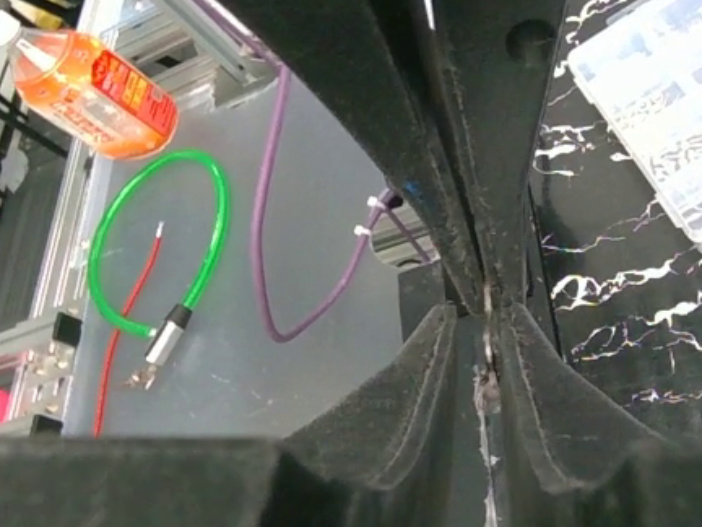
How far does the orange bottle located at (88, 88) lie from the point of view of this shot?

77.5 cm

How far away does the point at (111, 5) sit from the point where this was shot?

103.7 cm

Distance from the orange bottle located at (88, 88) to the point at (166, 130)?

10.4 cm

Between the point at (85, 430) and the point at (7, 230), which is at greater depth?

the point at (7, 230)

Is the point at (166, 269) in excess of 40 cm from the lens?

yes

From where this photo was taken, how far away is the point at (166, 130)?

85.7 cm

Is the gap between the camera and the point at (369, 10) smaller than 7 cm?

no

